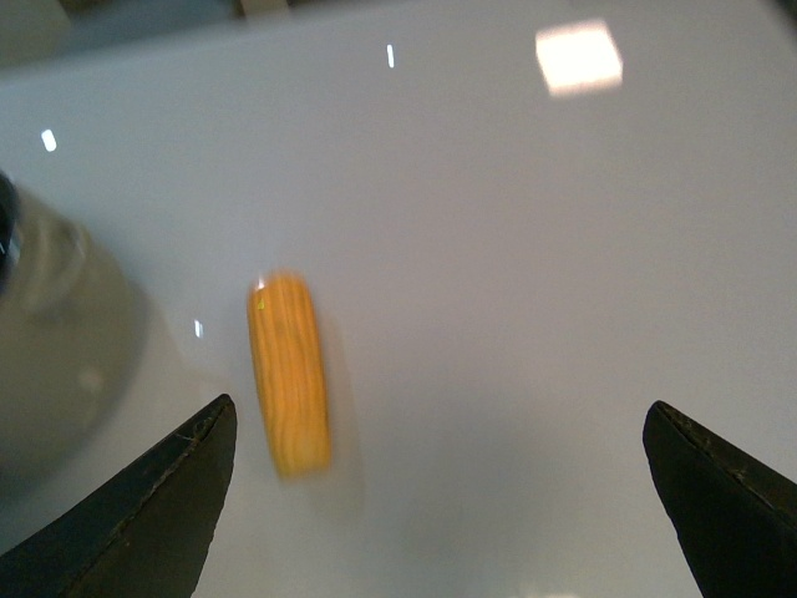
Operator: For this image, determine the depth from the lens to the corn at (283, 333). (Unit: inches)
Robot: Around 14.3 inches.
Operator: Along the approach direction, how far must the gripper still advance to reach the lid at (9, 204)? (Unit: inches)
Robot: Around 9.7 inches.
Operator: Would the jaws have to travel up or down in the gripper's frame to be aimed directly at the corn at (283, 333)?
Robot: Down.
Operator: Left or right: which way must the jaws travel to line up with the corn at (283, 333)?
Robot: Left.
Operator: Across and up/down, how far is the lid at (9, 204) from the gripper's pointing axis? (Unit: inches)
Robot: 10.8 inches left, then 1.5 inches down.
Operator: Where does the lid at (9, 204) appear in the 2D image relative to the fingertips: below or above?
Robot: Above.
